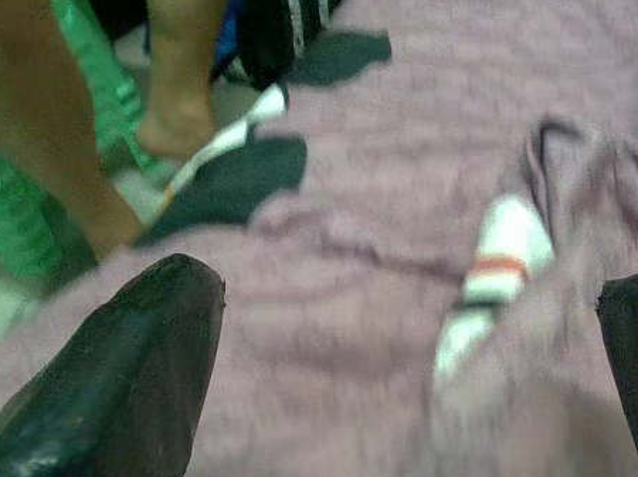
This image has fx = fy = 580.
<question>From where this photo was taken, how far away is the tube at (495,278), in inches? Leave out the unit.</question>
<answer>6.3</answer>
<question>Give me the depth of the point at (321,108). Give it in inches. Leave out the unit.</question>
<answer>13.2</answer>
<question>distance from camera to the point at (511,372), in inches? Leave out the unit.</question>
<answer>4.6</answer>
